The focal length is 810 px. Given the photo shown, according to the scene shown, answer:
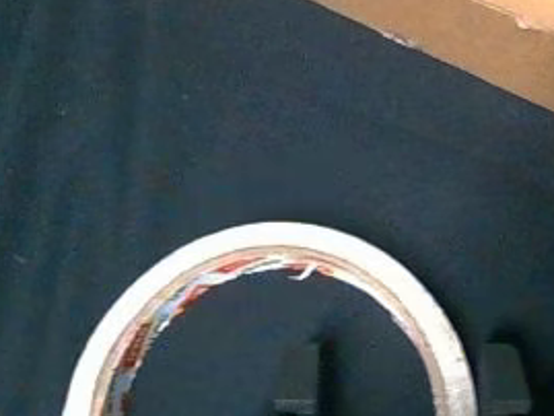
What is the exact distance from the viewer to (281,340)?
19.8 cm

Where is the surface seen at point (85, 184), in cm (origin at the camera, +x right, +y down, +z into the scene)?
(-5.1, -0.7, 22.5)

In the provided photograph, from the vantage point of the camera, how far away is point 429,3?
190 millimetres

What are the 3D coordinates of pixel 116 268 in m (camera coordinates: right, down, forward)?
(-0.040, 0.015, 0.215)

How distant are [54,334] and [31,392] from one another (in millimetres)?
14

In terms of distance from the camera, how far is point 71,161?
22.9 cm

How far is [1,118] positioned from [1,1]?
1.61 inches

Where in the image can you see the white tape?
(268, 398)

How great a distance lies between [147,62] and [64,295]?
68 mm

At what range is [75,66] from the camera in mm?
239

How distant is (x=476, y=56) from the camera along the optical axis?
0.655ft

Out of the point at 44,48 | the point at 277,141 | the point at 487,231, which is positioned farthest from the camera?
the point at 44,48

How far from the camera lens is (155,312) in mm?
204

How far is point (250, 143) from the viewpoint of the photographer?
0.218 metres

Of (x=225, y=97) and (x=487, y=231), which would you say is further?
(x=225, y=97)

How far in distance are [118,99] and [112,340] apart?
0.070 metres

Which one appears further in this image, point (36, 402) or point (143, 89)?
point (143, 89)

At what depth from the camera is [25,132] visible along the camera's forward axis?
0.771 feet
